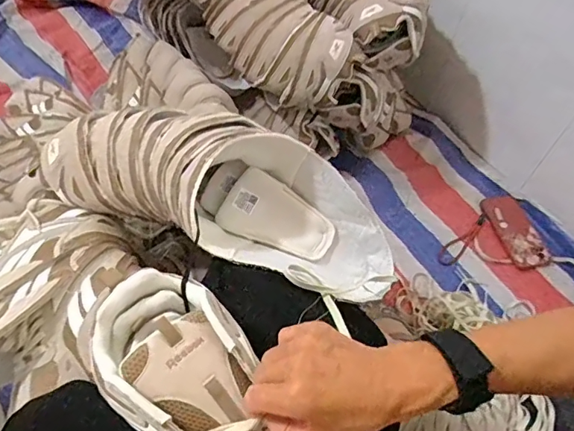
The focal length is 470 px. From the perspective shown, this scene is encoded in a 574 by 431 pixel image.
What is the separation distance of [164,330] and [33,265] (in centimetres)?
23.9

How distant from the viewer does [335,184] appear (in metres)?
0.54

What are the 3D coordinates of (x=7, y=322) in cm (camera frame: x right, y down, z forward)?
(-27.8, 10.7, 47.1)

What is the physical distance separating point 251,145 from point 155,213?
143mm

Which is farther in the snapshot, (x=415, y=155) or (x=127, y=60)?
(x=415, y=155)

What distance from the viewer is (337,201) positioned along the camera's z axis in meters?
0.55

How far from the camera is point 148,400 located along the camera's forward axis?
34.7 centimetres

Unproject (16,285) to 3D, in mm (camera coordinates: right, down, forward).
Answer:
(-289, 75, 503)

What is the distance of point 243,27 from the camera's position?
31.13 inches

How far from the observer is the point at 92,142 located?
0.56 meters

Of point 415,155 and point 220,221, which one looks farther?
point 415,155

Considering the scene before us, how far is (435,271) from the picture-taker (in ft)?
2.82

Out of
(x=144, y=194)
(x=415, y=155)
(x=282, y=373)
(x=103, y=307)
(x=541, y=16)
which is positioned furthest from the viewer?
(x=415, y=155)

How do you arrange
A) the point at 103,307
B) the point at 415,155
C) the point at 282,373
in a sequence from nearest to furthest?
1. the point at 282,373
2. the point at 103,307
3. the point at 415,155

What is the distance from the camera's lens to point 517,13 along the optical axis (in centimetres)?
88.0

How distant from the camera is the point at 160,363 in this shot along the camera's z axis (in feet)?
1.16

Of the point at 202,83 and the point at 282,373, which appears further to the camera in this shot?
the point at 202,83

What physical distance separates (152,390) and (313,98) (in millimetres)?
549

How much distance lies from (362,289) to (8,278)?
38.9 cm

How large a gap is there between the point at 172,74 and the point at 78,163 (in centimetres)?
33.1

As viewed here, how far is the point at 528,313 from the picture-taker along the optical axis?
2.686ft

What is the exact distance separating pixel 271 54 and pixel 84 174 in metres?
0.37

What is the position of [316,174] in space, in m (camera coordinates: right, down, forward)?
(0.034, -0.047, 0.545)
